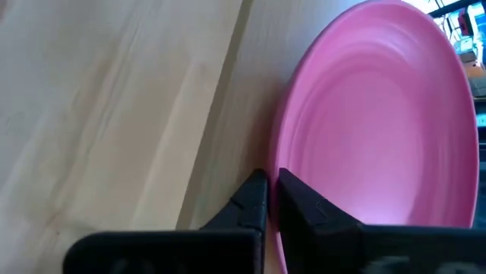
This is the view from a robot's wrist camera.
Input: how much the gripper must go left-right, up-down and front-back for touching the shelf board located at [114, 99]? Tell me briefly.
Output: 127 mm left, 12 mm up and 115 mm forward from the fingertips.
